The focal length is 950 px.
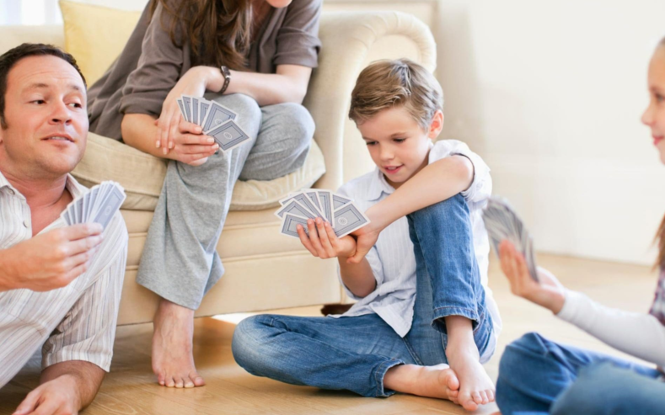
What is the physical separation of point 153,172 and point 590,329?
121 centimetres

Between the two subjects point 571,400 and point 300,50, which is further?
point 300,50

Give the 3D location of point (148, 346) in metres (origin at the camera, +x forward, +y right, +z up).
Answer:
(2.63, -0.50, -0.38)

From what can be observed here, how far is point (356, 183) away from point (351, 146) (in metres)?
0.52

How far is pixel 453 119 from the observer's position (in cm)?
462

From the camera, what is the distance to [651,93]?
137cm

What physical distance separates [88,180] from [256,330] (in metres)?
0.52

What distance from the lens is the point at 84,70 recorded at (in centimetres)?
298

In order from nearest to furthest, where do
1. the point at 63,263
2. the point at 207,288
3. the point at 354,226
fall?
the point at 63,263
the point at 354,226
the point at 207,288

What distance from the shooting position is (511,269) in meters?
1.38

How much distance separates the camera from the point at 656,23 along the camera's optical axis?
11.6 feet

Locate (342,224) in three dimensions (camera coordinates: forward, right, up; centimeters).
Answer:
(190, 2, -3)

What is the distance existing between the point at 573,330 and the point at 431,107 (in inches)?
35.2

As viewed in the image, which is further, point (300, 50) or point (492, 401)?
point (300, 50)

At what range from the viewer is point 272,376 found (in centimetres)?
208

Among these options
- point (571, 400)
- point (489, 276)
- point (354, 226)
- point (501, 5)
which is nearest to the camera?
point (571, 400)

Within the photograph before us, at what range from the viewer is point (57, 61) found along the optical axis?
1.90 meters

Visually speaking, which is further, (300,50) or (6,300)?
(300,50)

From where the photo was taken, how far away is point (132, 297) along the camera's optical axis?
7.32 ft

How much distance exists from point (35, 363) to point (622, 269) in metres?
2.16

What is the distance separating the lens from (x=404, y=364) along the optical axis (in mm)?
2023

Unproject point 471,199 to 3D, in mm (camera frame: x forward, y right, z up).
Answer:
(2027, 299, 16)

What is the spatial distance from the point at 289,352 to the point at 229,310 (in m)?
0.39
